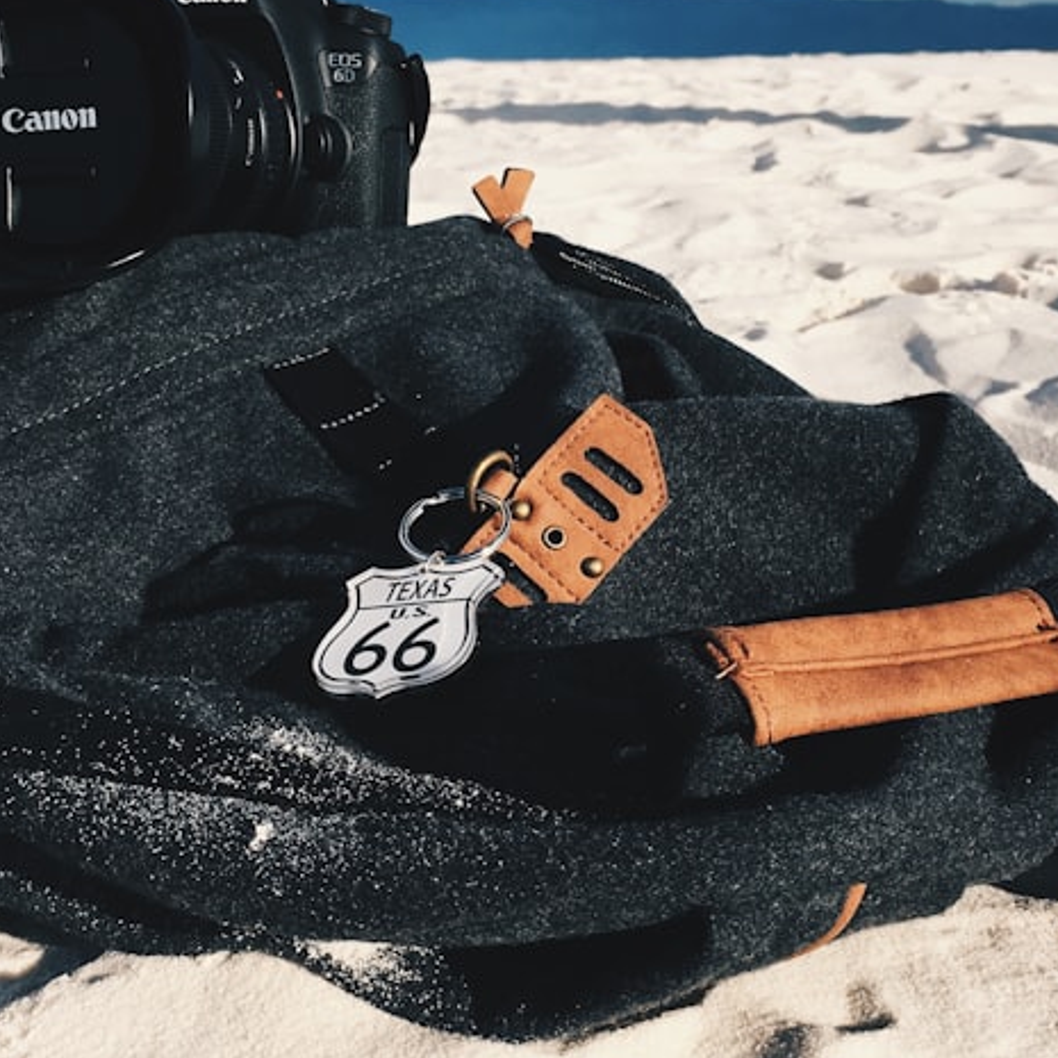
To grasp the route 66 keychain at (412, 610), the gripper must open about 0.038 metres.
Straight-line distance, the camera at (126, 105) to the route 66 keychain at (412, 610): 0.186 metres.
